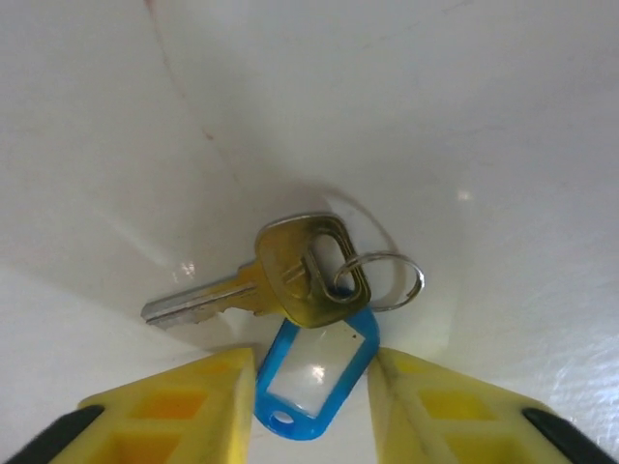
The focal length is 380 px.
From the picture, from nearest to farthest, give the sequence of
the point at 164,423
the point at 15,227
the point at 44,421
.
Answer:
the point at 164,423
the point at 15,227
the point at 44,421

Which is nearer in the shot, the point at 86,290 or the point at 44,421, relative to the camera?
the point at 86,290

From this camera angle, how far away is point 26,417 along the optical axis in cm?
11.2

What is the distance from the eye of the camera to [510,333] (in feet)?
0.280

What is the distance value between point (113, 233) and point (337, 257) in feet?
0.157

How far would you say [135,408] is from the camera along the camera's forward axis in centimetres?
6.4

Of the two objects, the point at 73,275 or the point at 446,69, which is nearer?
the point at 446,69

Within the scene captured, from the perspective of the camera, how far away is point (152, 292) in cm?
8.7

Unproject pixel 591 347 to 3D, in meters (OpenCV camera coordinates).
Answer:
(0.065, 0.026, 0.086)

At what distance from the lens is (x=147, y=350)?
96mm

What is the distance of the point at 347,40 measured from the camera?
6.1cm

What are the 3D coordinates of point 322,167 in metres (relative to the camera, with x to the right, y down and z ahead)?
(0.003, -0.012, 0.071)

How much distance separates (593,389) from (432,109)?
0.081 metres

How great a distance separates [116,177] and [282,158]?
3.3 cm

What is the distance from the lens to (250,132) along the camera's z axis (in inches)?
2.70

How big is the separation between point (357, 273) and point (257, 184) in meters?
0.027

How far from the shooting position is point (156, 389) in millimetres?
70

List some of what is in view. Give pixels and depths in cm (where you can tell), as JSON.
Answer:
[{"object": "blue tag", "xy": [314, 371], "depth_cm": 9.3}, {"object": "small split ring", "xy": [392, 280]}, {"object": "brass key", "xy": [300, 266], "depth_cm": 7.9}]
